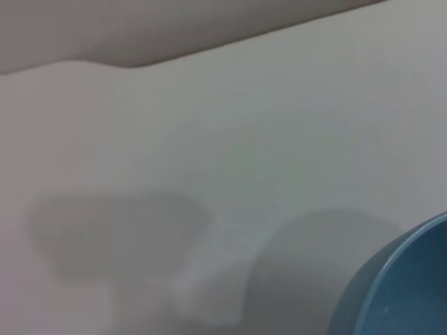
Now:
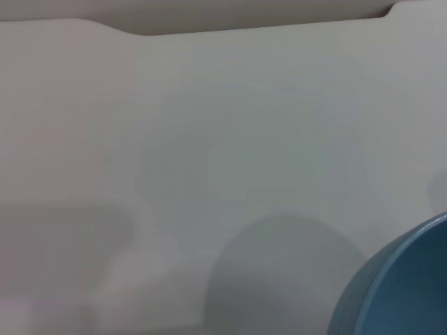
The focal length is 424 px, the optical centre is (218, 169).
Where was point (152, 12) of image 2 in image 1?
[149, 35]
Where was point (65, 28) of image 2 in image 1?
[52, 73]
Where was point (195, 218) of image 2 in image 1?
[213, 282]
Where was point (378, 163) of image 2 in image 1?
[433, 178]
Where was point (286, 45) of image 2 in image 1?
[308, 47]
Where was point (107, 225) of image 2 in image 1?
[110, 306]
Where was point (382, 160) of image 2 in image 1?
[437, 172]
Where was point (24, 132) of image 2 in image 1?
[12, 206]
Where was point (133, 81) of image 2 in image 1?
[132, 123]
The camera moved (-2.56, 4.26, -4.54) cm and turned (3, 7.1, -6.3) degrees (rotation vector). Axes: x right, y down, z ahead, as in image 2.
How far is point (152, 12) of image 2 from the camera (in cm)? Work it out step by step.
Same point in image 1: (149, 35)
Lens distortion: small
With the camera's turn undone = (149, 35) rotated by (-3, -7.1, 6.3) degrees = (110, 46)
Parallax in x = 110 - 152 = -42 px
Pixels from centre = 110 - 218 = -108 px
Depth = (focal length · move right - pixels from centre · move ahead) / parallax = (424 · (-2.56) - (-108) · (-4.54)) / (-42) = (-1085.44 - 490.32) / (-42) = -1575.76 / (-42) = 37.5 cm
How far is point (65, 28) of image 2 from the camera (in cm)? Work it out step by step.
Same point in image 1: (52, 73)
Lens distortion: small
With the camera's turn undone = (52, 73) rotated by (-3, -7.1, 6.3) degrees = (2, 70)
Parallax in x = 2 - 65 = -63 px
Pixels from centre = 2 - 218 = -216 px
Depth = (focal length · move right - pixels from centre · move ahead) / parallax = (424 · (-2.56) - (-216) · (-4.54)) / (-63) = (-1085.44 - 980.64) / (-63) = -2066.08 / (-63) = 32.8 cm
